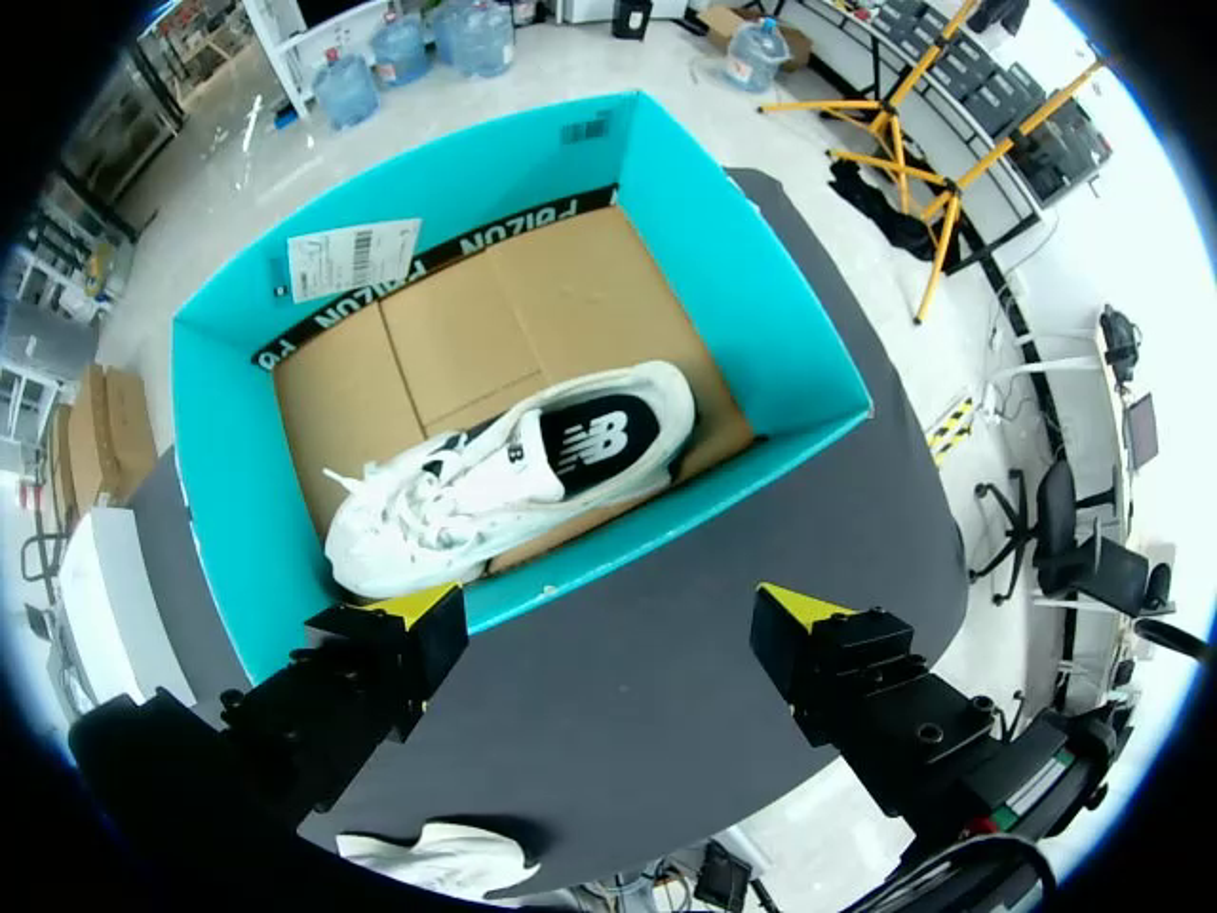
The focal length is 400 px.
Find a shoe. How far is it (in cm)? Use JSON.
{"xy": [424, 522], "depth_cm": 22.6}
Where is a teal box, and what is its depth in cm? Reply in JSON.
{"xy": [795, 385], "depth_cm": 25.1}
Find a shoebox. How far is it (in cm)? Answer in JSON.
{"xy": [598, 248], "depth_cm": 34.9}
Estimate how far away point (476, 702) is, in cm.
29.1
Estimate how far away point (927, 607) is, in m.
0.353
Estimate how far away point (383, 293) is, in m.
0.312
